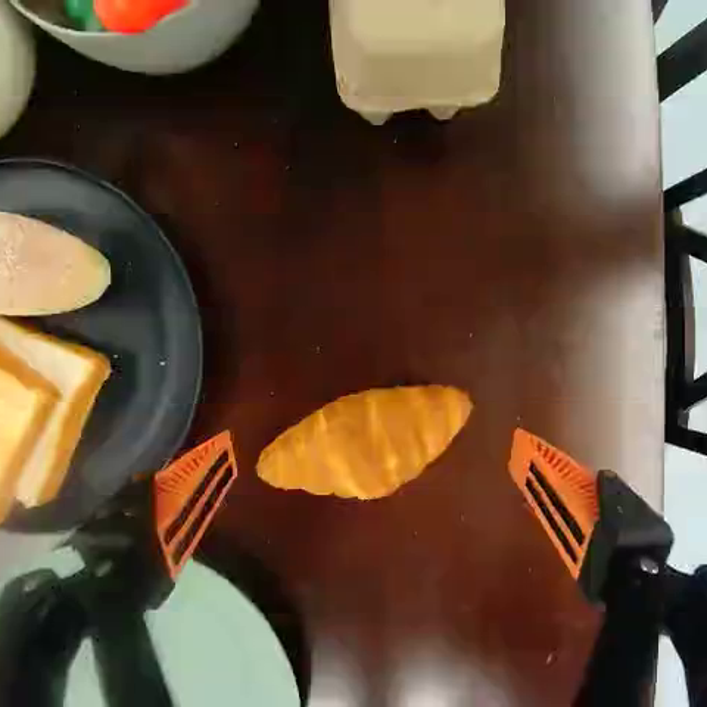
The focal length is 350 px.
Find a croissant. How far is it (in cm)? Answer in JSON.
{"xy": [373, 441], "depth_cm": 20.1}
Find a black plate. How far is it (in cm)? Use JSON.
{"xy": [143, 323], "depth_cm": 23.9}
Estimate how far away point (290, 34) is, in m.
0.231
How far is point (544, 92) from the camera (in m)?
0.231
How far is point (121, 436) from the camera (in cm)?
24.4
